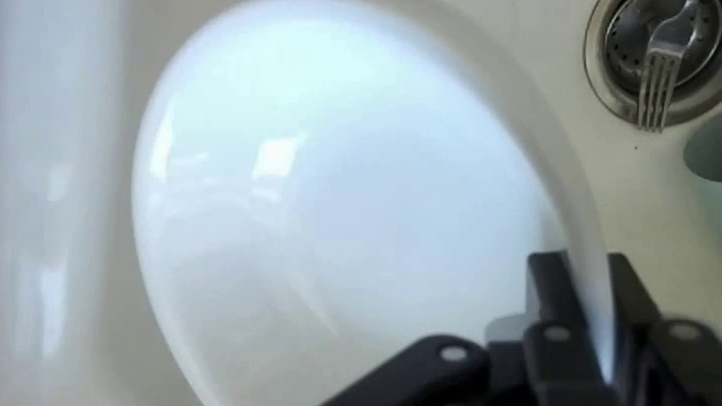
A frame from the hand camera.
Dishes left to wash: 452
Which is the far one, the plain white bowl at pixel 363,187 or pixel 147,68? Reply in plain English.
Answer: That would be pixel 147,68.
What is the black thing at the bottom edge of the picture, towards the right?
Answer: It is the robot's or hand-held tool's gripper, holding the rim of the white dish.
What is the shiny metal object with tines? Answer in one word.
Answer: Fork
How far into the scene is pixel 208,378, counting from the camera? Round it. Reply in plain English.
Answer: It's roughly 21 cm from the lens.
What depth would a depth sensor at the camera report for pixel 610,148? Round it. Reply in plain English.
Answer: It's roughly 46 cm from the lens.
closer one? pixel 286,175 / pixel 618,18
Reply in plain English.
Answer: Pixel 286,175 is nearer the lens.
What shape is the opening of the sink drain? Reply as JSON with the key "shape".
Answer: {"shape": "round"}
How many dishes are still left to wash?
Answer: 452 dishes
